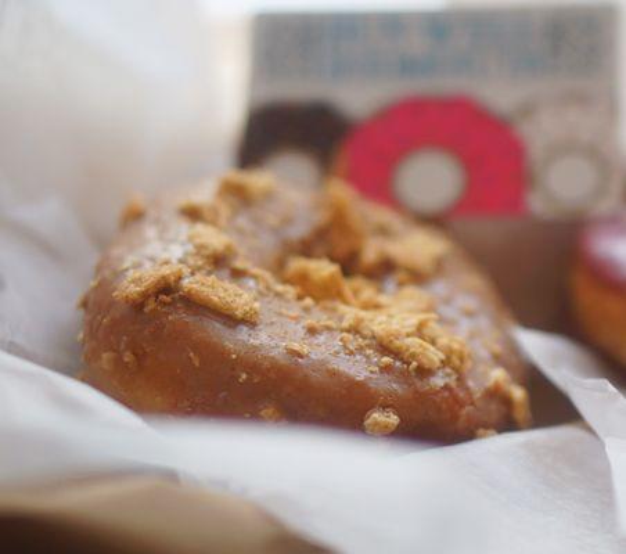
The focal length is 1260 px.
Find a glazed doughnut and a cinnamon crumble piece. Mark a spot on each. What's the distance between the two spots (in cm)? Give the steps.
Glazed doughnut: pixel (298, 316), depth: about 25.9 cm
Cinnamon crumble piece: pixel (403, 252), depth: about 30.5 cm
Difference in the image plane: about 2.9 cm
Depth difference = 30.5 - 25.9 = 4.6 cm
Distance = sqrt(difference in the image plane^2 + depth difference^2) = sqrt(2.9^2 + 4.6^2) = 5.4 cm
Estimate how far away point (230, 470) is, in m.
0.212
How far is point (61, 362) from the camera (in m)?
0.274
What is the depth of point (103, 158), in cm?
33.7
